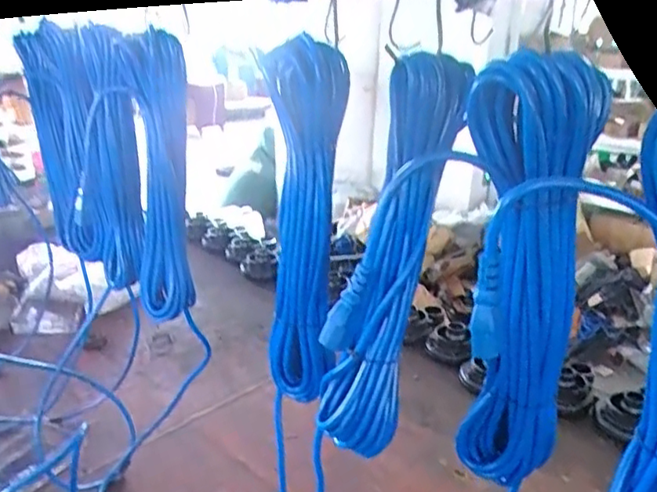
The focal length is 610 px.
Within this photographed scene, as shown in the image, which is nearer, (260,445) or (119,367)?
(260,445)

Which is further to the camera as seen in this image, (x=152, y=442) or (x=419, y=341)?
(x=419, y=341)

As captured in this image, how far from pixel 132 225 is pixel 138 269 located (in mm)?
93

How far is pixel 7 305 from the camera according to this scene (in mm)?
1465

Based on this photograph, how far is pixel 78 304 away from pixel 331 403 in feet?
3.909

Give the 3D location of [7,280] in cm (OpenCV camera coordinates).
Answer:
(-84.1, 9.1, 160.3)

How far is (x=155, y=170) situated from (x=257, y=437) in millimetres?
532

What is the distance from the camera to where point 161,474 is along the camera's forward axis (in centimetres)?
100.2

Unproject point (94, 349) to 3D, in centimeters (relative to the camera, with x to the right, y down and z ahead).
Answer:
(-51.2, 22.6, 134.0)

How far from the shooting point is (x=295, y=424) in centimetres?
106.2

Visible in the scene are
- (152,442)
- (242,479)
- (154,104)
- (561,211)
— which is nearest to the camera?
(561,211)

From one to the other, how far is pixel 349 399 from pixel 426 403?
0.728m

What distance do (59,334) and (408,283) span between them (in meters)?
1.124

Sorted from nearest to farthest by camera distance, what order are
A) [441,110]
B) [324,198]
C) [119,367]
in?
[441,110] → [324,198] → [119,367]

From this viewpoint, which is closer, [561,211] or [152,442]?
[561,211]

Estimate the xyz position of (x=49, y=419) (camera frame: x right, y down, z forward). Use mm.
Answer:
(-500, 312, 1098)

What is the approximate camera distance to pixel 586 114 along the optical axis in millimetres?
400

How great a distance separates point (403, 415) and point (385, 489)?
15.1 centimetres

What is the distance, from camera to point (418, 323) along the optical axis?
145.0cm

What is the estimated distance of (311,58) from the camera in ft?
1.714

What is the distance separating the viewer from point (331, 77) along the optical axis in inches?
21.40

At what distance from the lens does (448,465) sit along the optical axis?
104.1cm

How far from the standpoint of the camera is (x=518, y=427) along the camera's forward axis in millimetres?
495
